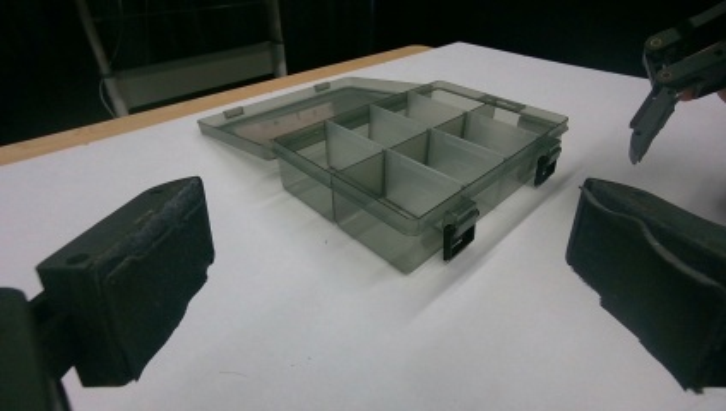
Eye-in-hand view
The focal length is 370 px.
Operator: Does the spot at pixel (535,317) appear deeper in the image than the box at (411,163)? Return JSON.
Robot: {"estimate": false}
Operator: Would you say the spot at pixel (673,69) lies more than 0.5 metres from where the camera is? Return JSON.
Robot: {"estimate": false}
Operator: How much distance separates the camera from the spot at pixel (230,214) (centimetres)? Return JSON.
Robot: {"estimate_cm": 25.8}
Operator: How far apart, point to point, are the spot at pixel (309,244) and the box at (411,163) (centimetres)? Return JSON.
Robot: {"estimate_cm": 8.2}
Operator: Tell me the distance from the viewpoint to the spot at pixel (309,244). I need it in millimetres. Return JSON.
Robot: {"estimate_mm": 235}
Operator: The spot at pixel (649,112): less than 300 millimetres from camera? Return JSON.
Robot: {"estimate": true}
